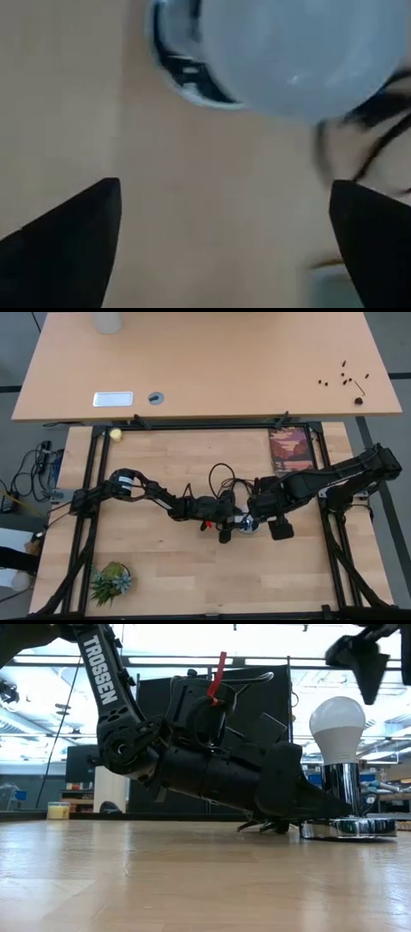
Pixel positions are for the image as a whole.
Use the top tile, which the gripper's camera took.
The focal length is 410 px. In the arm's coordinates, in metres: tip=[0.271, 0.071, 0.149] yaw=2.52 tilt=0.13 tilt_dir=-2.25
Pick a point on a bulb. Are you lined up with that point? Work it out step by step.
Bulb: pixel (303, 14)
Spot straight below the gripper: (200, 96)
Offset right in the image ~ 0.021 m
Offset up in the image ~ 0.046 m
Image right, in the arm's axes = (cos(yaw), sin(yaw)) = (cos(2.52), sin(2.52)) = (-0.813, 0.582)
Image up, in the arm's axes = (-sin(yaw), cos(yaw)) = (-0.582, -0.813)
Move = offset right * image right + offset up * image up = 0.021 * (-0.813, 0.582) + 0.046 * (-0.582, -0.813) = (-0.044, -0.025) m
New position = tip + move = (0.271, 0.071) + (-0.044, -0.025) = (0.227, 0.046) m
Length of the move = sqrt((-0.044)**2 + (-0.025)**2) = 0.051 m
Lined up (within 0.02 m)? 0.051 >= 0.02, so no
